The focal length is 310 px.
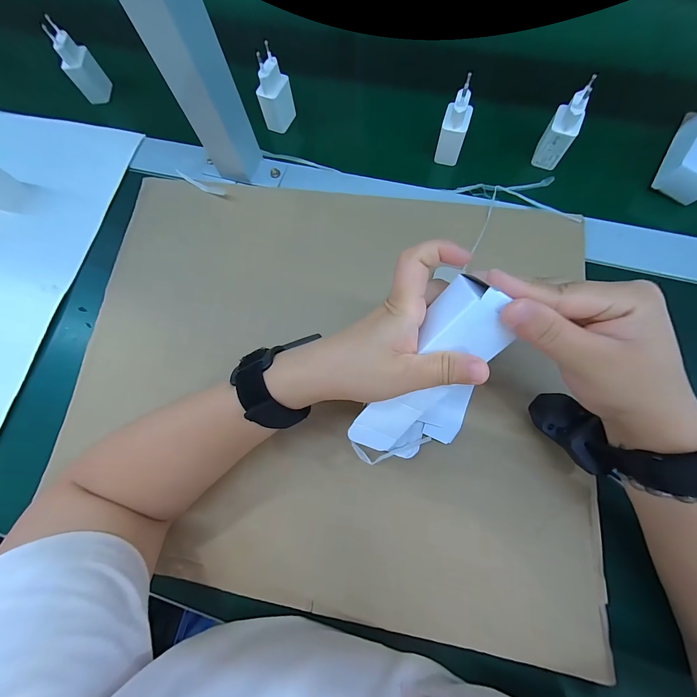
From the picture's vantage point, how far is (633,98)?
54.6 cm

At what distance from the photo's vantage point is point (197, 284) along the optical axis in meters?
0.389

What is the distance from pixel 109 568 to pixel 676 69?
92.6cm

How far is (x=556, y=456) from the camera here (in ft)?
0.865

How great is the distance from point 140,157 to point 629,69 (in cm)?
79.1

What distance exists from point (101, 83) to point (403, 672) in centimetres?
71.6

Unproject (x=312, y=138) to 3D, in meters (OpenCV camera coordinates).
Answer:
(-0.086, -0.503, 0.740)

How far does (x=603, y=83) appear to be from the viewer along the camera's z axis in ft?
1.844

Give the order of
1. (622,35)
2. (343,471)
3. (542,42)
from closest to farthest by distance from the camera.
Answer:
(343,471)
(622,35)
(542,42)

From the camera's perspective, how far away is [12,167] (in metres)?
0.363

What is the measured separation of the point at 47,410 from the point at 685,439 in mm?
535

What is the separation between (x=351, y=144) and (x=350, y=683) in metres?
0.912

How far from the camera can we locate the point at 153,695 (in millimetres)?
138

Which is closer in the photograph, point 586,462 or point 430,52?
point 586,462

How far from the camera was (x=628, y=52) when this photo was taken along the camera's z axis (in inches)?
20.49

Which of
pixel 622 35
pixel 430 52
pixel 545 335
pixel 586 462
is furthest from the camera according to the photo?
pixel 430 52

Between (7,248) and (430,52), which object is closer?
(7,248)

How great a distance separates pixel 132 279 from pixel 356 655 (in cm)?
39.3

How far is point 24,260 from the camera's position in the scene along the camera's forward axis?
0.422 meters

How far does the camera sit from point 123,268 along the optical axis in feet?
1.112

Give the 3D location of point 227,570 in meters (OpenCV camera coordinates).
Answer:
(-0.102, 0.188, 0.262)

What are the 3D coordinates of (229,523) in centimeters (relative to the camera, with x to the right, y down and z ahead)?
(-10.5, 15.4, 27.2)

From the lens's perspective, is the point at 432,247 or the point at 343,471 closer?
the point at 432,247
